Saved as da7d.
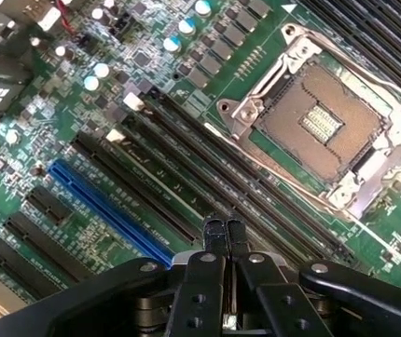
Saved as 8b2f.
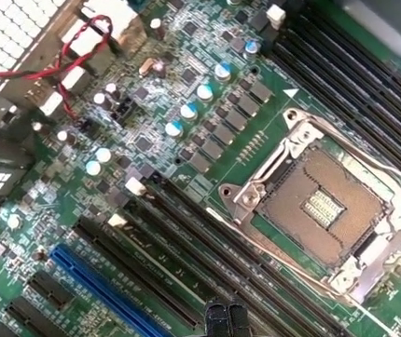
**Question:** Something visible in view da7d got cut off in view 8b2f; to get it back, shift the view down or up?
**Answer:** Down.

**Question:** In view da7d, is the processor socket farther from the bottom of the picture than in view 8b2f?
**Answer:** Yes.

